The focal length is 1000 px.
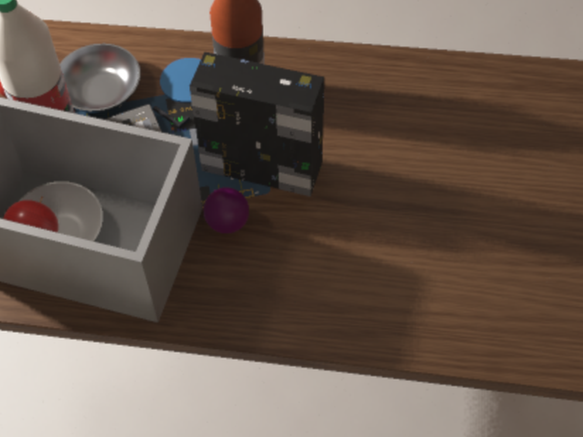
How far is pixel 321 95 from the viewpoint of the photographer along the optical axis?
1.390 m

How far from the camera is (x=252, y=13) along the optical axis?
1441 millimetres

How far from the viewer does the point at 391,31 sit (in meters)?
2.789

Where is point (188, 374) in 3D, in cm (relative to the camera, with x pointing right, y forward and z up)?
(-23.1, 224.6, -35.1)

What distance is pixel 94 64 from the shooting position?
1644 mm

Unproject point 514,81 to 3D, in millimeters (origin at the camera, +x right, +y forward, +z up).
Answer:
(350, 1626, 216)

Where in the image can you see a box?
(258, 122)

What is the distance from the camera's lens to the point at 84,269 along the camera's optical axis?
4.342 ft

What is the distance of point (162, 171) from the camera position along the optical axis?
1.428 meters

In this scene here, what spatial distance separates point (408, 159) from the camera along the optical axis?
1548 mm

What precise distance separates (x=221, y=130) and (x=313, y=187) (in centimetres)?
17.3

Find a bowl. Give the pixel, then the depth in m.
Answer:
(99, 77), 1.639 m

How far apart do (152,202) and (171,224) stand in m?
0.159

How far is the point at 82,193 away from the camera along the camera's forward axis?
4.853 ft
